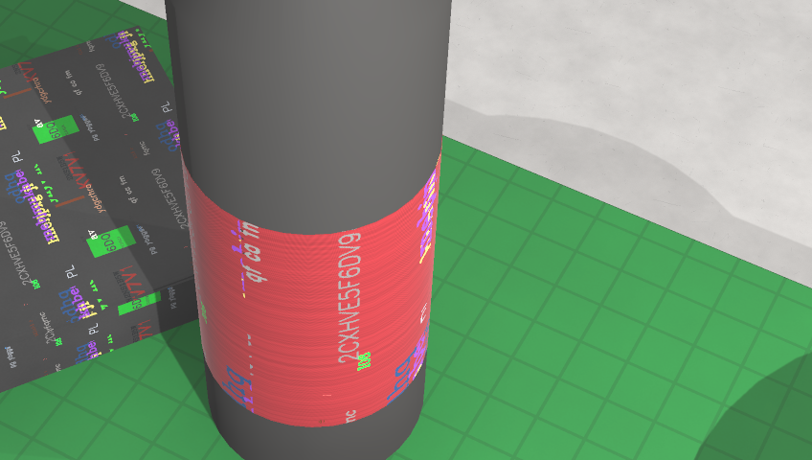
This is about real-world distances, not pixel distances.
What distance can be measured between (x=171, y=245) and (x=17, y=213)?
67mm

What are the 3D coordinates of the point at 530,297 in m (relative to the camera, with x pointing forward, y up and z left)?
(0.728, -0.029, -0.053)

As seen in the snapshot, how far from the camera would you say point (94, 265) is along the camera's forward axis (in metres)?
0.69

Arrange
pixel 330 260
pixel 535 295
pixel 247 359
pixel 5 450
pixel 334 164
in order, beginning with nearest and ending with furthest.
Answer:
pixel 334 164 < pixel 330 260 < pixel 247 359 < pixel 5 450 < pixel 535 295

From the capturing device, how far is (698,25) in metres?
2.13

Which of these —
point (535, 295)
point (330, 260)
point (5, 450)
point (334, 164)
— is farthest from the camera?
point (535, 295)

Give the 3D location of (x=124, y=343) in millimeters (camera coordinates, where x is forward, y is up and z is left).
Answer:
(704, -47, 116)

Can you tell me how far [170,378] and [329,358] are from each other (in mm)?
117

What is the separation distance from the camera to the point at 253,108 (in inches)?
19.88

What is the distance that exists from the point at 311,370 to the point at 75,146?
0.19 metres

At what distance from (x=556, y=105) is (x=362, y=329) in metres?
1.47

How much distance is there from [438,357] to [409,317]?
9.7cm

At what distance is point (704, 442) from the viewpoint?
685 millimetres

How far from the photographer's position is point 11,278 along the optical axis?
0.69 metres

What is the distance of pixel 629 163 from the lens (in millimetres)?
1988

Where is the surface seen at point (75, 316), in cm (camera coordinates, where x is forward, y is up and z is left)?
(67.9, -3.4, 13.1)

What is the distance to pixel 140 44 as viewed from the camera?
77.4cm

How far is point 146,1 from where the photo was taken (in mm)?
2130

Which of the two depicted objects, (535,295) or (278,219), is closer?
(278,219)

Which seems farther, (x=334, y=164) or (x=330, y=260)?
(x=330, y=260)

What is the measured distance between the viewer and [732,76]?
6.826 feet

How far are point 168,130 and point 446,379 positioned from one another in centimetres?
16.4
